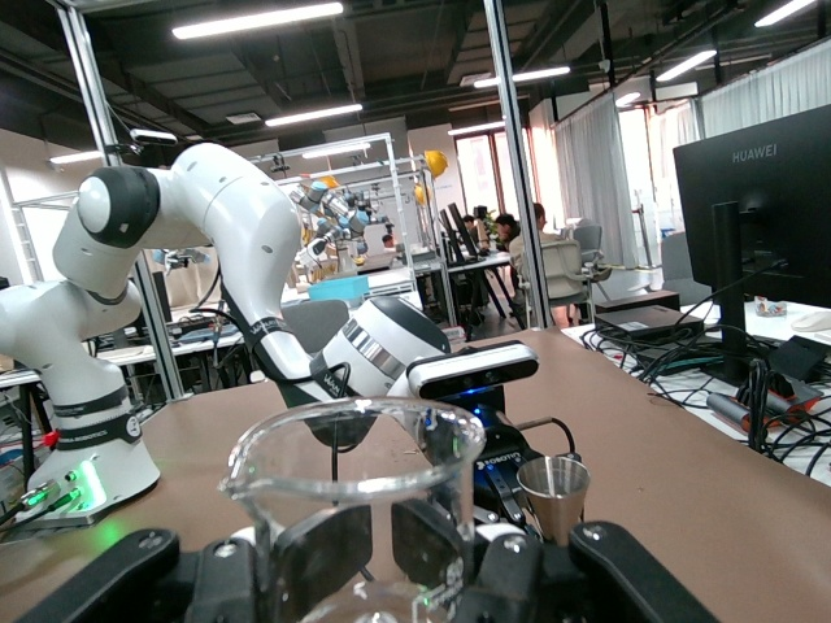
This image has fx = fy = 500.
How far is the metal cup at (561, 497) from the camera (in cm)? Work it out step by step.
Actual size ≈ 4.3 cm
Endpoints: (532, 509), (588, 486)
Size in the image = √((588 − 532)² + (509 − 486)²) = 61 px
Distance = focal length × actual size ÷ size in the image = 500 × 4.3 ÷ 61 = 35.2 cm
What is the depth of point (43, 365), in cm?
79.8
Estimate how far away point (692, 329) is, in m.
1.164
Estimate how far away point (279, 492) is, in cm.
9.7
